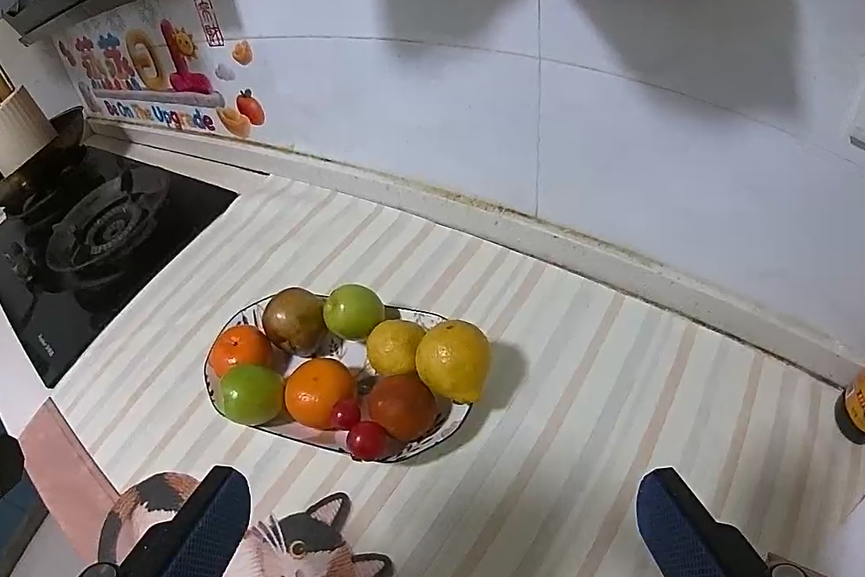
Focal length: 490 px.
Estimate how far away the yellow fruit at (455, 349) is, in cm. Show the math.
True size ≈ 6.1 cm
Opposite edges: (441, 396), (464, 322)
Size in the image = √((464 − 441)² + (396 − 322)²) = 77 px
Depth = focal length × true size / size in the image = 490 × 6.1 / 77 = 38.8 cm
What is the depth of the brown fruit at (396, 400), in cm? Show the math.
True size ≈ 5.6 cm
Opposite edges: (376, 384), (430, 427)
Size in the image = √((430 − 376)² + (427 − 384)²) = 69 px
Depth = focal length × true size / size in the image = 490 × 5.6 / 69 = 39.8 cm
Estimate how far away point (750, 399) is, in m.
0.41
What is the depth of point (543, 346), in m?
0.47
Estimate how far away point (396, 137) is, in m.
0.53
